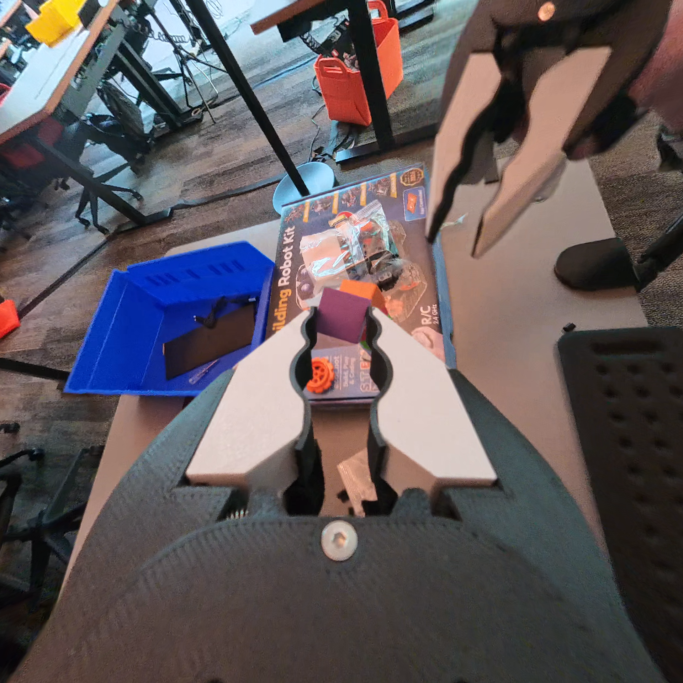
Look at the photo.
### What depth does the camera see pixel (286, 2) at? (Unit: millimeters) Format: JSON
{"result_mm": 996}

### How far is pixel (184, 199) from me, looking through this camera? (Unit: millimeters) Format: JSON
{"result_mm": 2073}

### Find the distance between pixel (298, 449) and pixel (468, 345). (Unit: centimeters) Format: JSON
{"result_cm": 31.8}

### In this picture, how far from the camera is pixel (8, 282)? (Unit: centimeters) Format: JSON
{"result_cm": 269.2}

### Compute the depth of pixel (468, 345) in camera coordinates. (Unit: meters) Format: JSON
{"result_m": 0.342}

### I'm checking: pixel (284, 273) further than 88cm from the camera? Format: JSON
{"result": false}

